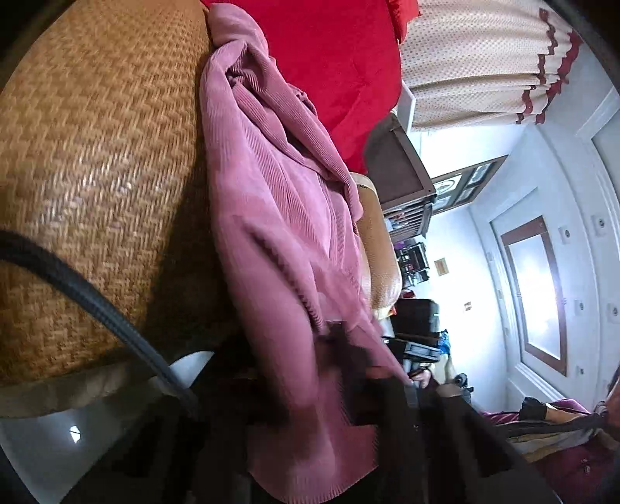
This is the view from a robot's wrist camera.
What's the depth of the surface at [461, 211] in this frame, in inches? Approx. 161.9 inches
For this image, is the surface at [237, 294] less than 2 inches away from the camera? No
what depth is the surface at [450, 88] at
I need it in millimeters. Approx. 981 millimeters
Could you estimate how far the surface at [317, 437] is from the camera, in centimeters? Approx. 7.3 centimeters
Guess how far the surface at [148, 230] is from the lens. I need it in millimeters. Approx. 79 millimeters
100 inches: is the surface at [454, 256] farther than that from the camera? Yes
